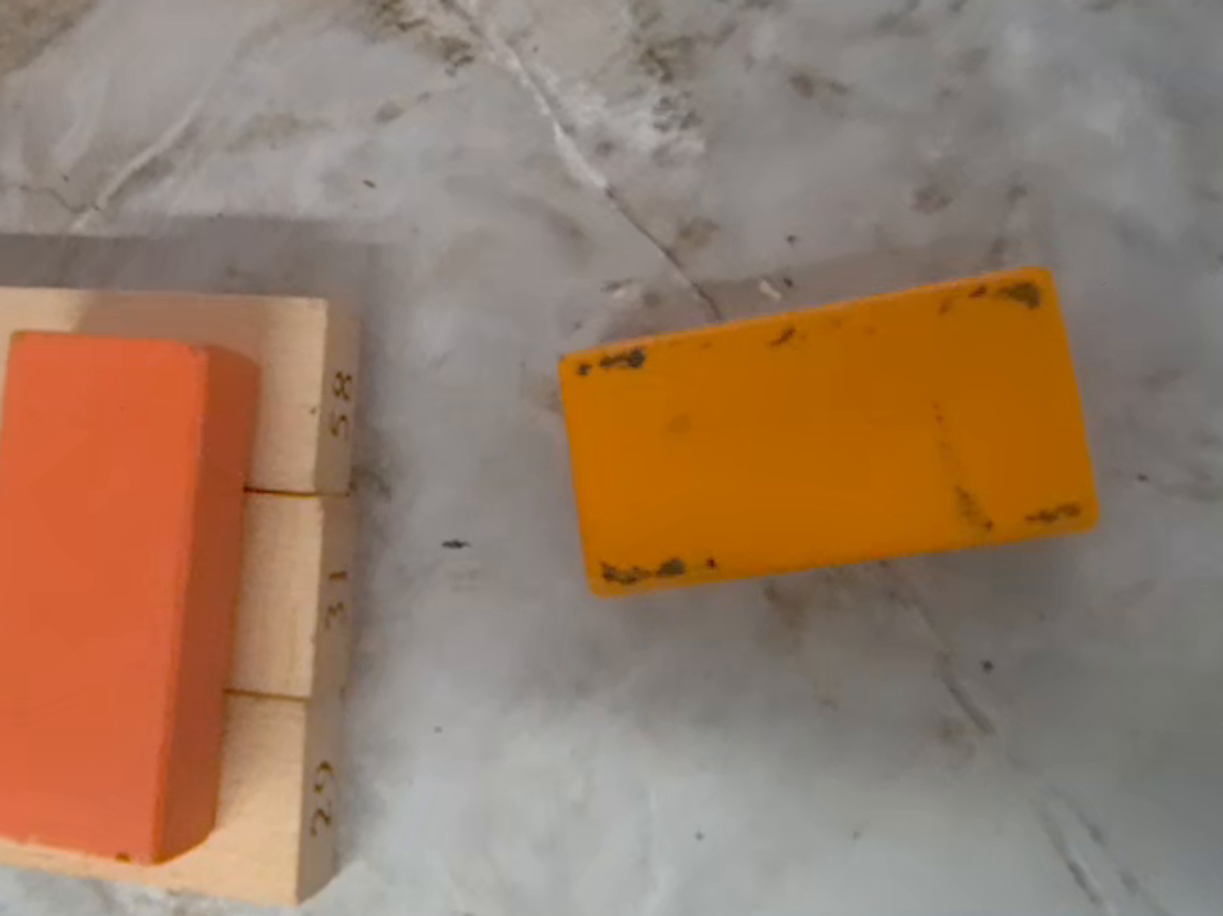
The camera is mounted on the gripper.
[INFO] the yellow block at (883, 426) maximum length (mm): 57
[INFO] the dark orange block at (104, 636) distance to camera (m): 0.157
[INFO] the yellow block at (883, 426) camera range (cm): 14.6
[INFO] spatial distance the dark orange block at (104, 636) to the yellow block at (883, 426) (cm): 9.6
